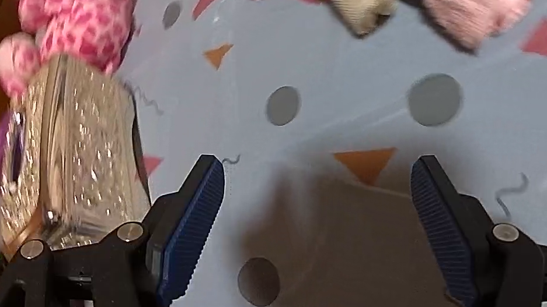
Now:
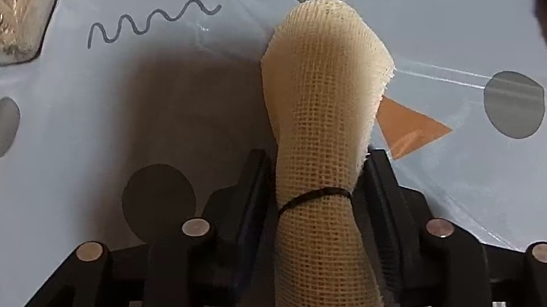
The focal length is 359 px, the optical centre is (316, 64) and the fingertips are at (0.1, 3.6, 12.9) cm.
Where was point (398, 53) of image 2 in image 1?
[343, 121]
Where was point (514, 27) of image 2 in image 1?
[408, 45]
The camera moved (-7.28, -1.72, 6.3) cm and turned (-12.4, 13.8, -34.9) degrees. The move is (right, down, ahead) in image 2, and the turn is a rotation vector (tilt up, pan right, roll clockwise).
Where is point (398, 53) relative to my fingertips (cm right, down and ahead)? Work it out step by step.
Match in image 1: (343, 121)
Lens distortion: small
Corrected for the turn = (343, 121) rotated by (12.4, -13.8, 34.9) degrees = (246, 27)
Disparity in x = 246 - 398 = -152 px
Pixels from centre = 246 - 316 = -70 px
Depth = (focal length × move right - pixels from centre × move ahead) / disparity = (359 × (-7.28) - (-70) × 6.3) / (-152) = (-2613.52 - (-441)) / (-152) = -2172.52 / (-152) = 14.3 cm
Right of the camera = (x - centre x) × depth / focal length = (398 - 316) × 14.3 / 359 = 3.3 cm
Down from the camera = (y - centre y) × depth / focal length = (53 - 64) × 14.3 / 359 = -0.4 cm
From the fingertips = (right, down, depth) - fingertips = (3.3, -0.4, 14.3) - (0.1, 3.6, 12.9) = (3.2, -4.0, 1.4) cm
If I closed now, would that point be between the fingertips? no
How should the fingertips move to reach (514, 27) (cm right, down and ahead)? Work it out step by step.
Match in image 1: (408, 45)
Lens distortion: too large to triangulate
Depth by eye ≈ 14.6 cm
Right of the camera ≈ 9.0 cm
Down from the camera ≈ -1.7 cm
From the fingertips = (right, down, depth) - fingertips = (9.0, -1.7, 14.6) - (0.1, 3.6, 12.9) = (8.9, -5.3, 1.7) cm
If I closed now, would that point be between the fingertips? no
